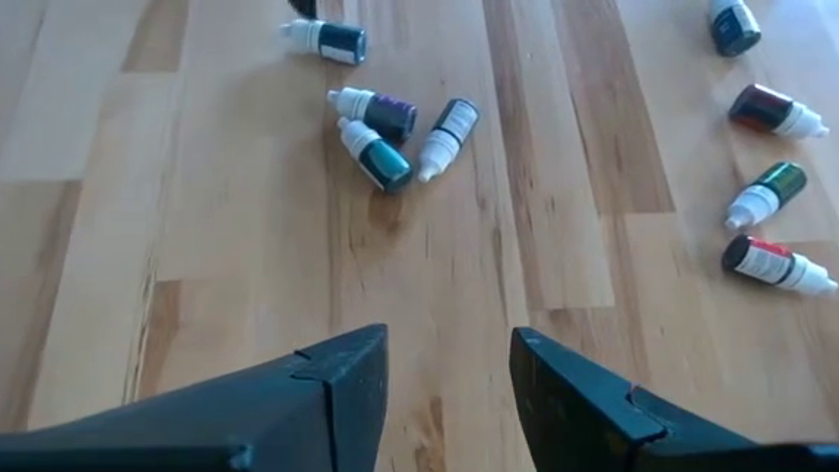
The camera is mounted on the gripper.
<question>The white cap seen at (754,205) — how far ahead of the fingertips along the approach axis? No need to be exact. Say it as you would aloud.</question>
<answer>Fourteen centimetres.</answer>
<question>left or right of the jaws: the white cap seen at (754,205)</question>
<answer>Right.</answer>
